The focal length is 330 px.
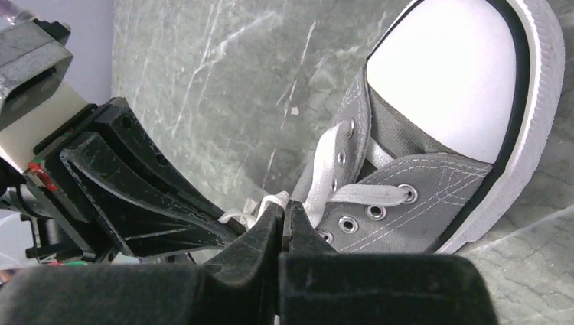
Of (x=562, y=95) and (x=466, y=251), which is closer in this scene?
(x=562, y=95)

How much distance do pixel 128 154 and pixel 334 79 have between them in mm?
139

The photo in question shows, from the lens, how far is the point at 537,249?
136 mm

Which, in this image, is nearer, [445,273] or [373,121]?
[445,273]

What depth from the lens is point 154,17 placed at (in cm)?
44.7

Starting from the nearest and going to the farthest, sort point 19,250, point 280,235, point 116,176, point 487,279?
point 280,235, point 487,279, point 116,176, point 19,250

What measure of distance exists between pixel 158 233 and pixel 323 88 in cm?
14.9

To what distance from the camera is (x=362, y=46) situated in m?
0.197

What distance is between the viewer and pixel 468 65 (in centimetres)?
11.3

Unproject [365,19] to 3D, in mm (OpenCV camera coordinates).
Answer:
(46, -84, 193)

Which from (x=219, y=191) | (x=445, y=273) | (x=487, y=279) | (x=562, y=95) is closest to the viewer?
(x=445, y=273)

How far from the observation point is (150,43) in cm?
47.1

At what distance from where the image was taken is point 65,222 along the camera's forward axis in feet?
0.677

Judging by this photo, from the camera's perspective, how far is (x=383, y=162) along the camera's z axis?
0.143 metres

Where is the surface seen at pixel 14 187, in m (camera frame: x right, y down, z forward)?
(-0.178, 0.017, 0.222)

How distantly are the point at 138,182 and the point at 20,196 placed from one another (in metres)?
0.084

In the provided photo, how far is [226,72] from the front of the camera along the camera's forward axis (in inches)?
12.55

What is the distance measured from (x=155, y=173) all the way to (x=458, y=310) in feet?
0.712

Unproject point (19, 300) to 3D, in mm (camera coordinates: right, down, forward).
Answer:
(-25, 13, 32)

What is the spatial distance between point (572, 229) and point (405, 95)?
0.086 m

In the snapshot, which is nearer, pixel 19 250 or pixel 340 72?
pixel 340 72

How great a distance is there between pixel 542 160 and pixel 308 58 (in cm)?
15.3

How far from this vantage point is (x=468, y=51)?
113 millimetres
